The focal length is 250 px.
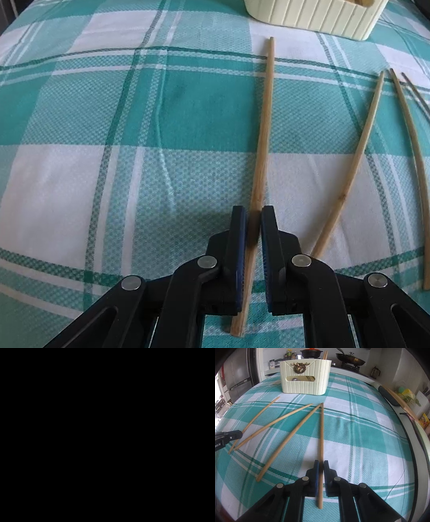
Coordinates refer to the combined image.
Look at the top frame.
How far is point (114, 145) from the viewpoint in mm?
145

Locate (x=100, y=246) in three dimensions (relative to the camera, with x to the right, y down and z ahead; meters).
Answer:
(-0.062, 0.039, 0.119)

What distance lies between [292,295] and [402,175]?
0.486 feet

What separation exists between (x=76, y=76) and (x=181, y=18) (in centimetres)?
12.1

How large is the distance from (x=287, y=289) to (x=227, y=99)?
13.3 cm

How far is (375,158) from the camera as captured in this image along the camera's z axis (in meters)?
0.152

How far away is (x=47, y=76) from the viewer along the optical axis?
0.559 ft

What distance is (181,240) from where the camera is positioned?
12.4cm

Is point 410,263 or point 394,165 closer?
point 410,263

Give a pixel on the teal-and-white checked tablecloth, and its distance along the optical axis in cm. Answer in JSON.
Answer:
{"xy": [92, 135], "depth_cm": 14.8}

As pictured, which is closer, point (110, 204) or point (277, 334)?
point (277, 334)

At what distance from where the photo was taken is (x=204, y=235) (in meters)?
0.125

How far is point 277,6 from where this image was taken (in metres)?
0.199

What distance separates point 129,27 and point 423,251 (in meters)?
0.319

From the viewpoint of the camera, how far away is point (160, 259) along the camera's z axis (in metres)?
0.119

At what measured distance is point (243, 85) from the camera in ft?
0.575

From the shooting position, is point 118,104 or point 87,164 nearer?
point 87,164

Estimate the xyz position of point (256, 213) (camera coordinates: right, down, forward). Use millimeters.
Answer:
(22, 21, 129)
